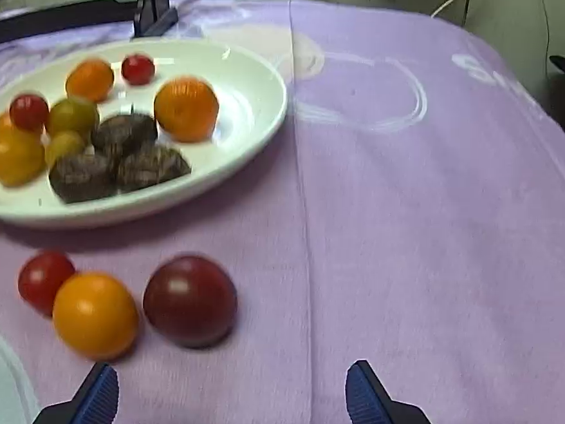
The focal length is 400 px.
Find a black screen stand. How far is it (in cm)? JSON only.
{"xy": [40, 22], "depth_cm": 41.3}
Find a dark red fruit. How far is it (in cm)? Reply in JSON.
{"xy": [191, 300], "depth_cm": 15.5}
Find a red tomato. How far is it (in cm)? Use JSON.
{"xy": [46, 281], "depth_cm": 17.4}
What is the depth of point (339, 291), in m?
0.188
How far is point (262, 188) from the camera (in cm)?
23.9
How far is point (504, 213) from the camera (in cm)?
21.2
